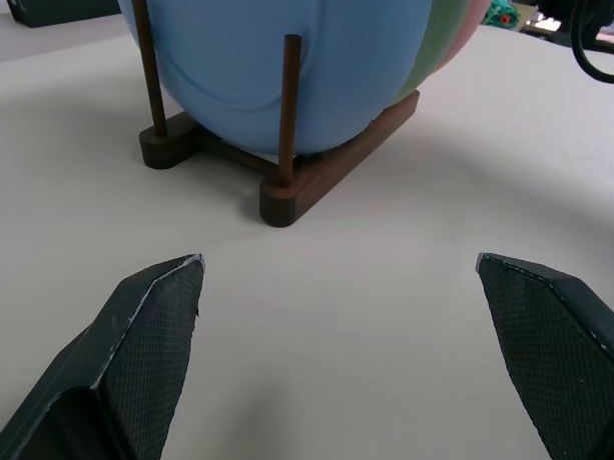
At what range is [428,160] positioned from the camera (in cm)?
29.7

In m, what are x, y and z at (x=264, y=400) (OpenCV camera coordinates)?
(-0.015, 0.061, 0.139)

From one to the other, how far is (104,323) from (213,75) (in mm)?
179

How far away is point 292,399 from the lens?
142mm

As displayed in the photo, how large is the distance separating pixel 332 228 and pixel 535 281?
15.5cm

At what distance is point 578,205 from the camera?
0.27 metres

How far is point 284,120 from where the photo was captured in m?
0.20

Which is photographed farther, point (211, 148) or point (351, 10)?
point (211, 148)

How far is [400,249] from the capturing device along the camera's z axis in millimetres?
220

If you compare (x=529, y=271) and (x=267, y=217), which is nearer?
(x=529, y=271)

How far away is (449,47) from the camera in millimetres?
225

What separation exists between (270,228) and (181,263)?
5.37 inches

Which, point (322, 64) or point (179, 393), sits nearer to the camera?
point (179, 393)

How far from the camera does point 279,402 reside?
0.459 feet

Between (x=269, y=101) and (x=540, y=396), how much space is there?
0.572ft

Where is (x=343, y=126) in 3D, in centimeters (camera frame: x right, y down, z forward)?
(1.9, -5.5, 20.9)

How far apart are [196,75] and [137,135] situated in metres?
0.10

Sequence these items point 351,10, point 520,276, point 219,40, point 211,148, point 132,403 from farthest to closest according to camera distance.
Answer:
point 211,148 → point 219,40 → point 351,10 → point 520,276 → point 132,403

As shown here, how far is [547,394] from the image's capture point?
74 mm

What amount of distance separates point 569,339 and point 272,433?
0.324 ft

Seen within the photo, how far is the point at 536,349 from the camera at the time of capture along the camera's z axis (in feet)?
0.25

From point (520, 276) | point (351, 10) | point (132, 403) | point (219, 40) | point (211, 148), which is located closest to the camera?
point (132, 403)

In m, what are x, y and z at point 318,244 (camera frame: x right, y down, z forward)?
(0.006, 0.008, 0.219)
